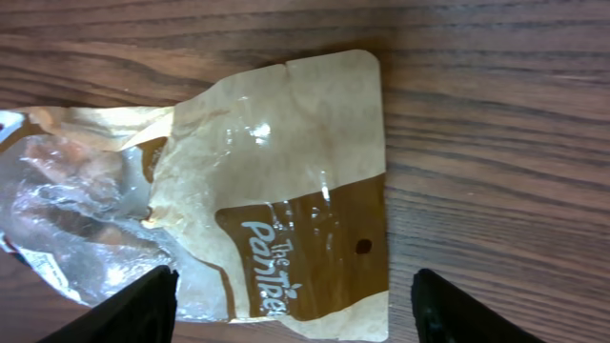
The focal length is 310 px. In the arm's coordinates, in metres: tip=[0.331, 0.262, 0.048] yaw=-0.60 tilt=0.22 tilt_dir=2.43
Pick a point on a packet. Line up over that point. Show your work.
Packet: pixel (265, 200)
Where the gripper would land: (317, 236)
Offset right in the picture: about -0.017 m
Offset up in the picture: about 0.018 m
Picture right, in the arm's axes = (cos(yaw), sin(yaw)) = (cos(-0.60), sin(-0.60)) = (0.825, -0.565)
Picture up, in the arm's axes = (-sin(yaw), cos(yaw)) = (0.565, 0.825)
Move = offset right * picture right + offset up * picture up = -0.017 * (0.825, -0.565) + 0.018 * (0.565, 0.825) = (-0.004, 0.024) m
Goal = tip + move = (0.331, 0.262) + (-0.004, 0.024) = (0.327, 0.286) m
Distance to move = sqrt((-0.004)^2 + 0.024^2) = 0.024 m
Lined up before moving (within 0.02 m)? 0.024 >= 0.02, so no
